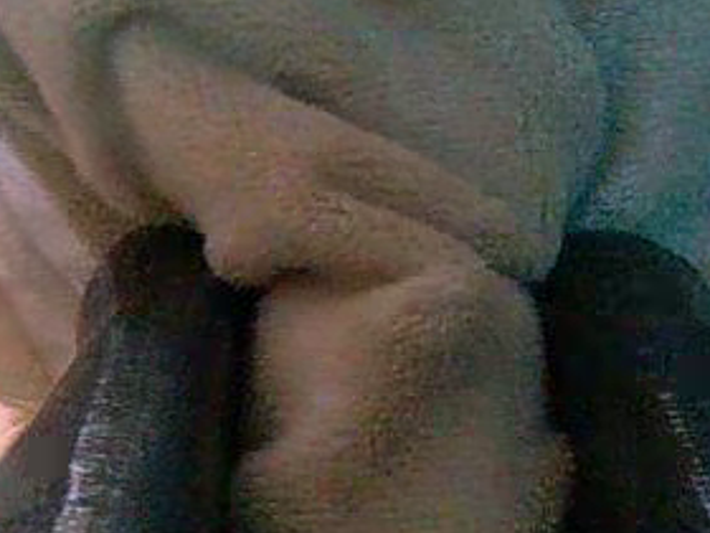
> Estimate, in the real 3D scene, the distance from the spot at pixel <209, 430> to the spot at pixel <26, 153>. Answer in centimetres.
3.5 centimetres
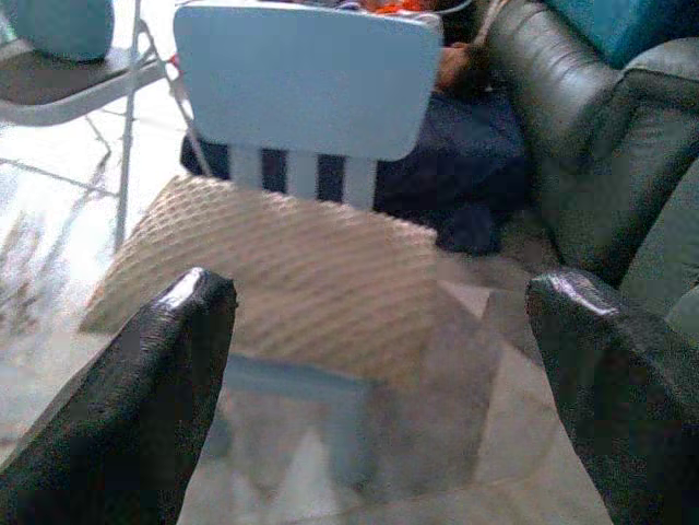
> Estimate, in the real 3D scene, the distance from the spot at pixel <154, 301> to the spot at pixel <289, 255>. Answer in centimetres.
48.1 centimetres
